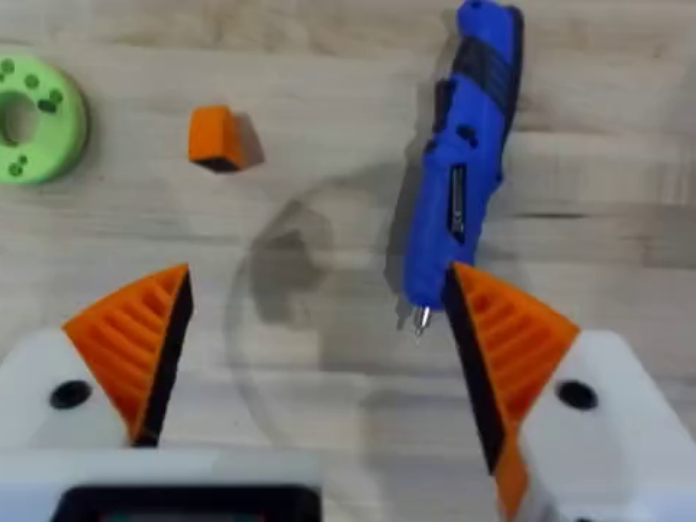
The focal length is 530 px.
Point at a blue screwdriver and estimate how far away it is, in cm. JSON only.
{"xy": [464, 145], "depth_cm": 34.0}
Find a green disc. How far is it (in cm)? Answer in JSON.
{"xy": [19, 118], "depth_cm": 38.0}
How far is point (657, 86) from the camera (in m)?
0.38
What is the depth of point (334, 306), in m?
0.39
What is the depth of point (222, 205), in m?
0.39
